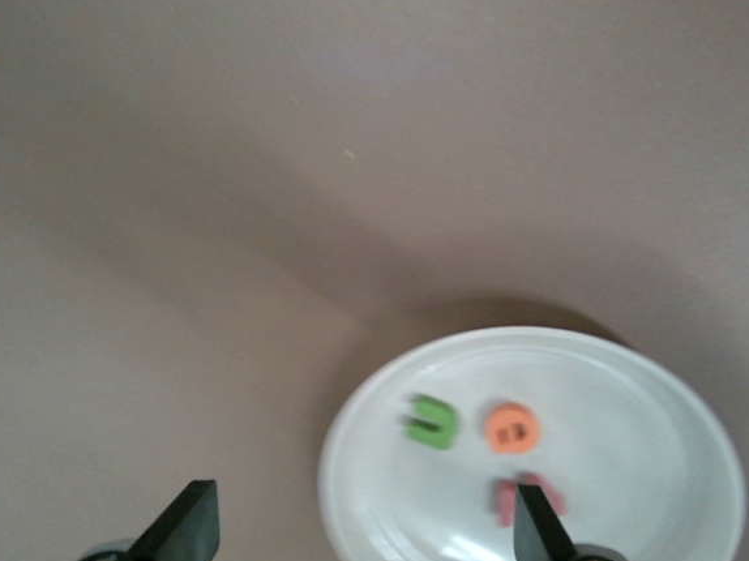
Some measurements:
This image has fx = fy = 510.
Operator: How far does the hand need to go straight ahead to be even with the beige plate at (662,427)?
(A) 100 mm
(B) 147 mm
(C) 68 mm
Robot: (C) 68 mm
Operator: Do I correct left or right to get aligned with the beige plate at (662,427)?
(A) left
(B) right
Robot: (B) right
